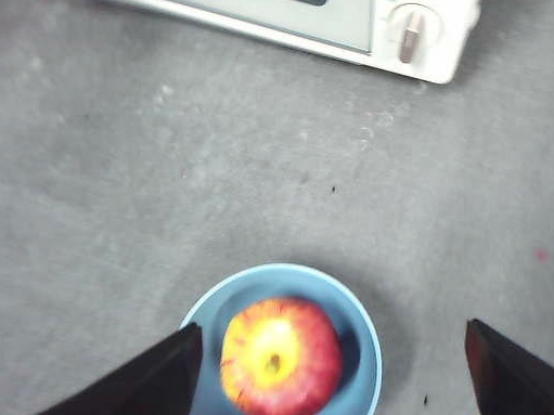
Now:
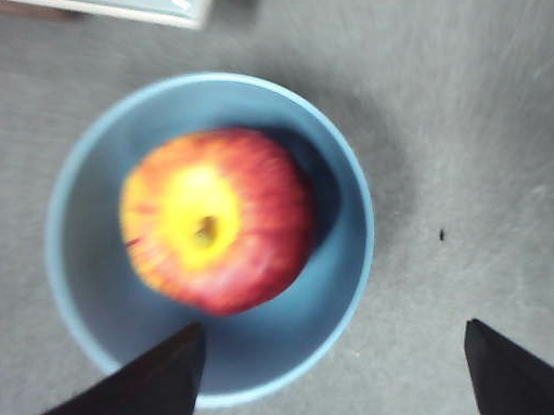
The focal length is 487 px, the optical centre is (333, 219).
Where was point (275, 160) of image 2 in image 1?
[325, 325]
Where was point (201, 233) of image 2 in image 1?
[271, 363]
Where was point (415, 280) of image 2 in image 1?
out of view
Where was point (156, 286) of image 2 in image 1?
[235, 396]
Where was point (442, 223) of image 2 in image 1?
[427, 392]
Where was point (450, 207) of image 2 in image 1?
[434, 380]
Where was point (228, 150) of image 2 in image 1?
[298, 313]
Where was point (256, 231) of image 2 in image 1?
[306, 367]
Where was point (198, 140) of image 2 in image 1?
[281, 304]
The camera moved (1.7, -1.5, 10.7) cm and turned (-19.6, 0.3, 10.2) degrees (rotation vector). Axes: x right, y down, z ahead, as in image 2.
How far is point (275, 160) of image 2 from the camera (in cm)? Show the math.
In image 1: (325, 325)
Lens distortion: small
With the camera's turn undone = (325, 325) rotated by (19.6, -0.3, -10.2) degrees = (326, 157)
Parallax in x = 326 - 275 = 51 px
Pixels from centre = 326 - 333 = -7 px
Depth = (focal length · move right - pixels from centre · move ahead) / parallax = (487 · 1.7 - (-7) · 10.7) / 51 = (827.9 - (-74.9)) / 51 = 902.8 / 51 = 17.7 cm
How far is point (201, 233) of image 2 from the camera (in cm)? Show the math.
In image 1: (271, 363)
Lens distortion: small
With the camera's turn undone = (271, 363) rotated by (19.6, -0.3, -10.2) degrees = (282, 202)
Parallax in x = 282 - 201 = 81 px
Pixels from centre = 282 - 333 = -51 px
Depth = (focal length · move right - pixels from centre · move ahead) / parallax = (487 · 1.7 - (-51) · 10.7) / 81 = (827.9 - (-545.7)) / 81 = 1373.6 / 81 = 17.0 cm
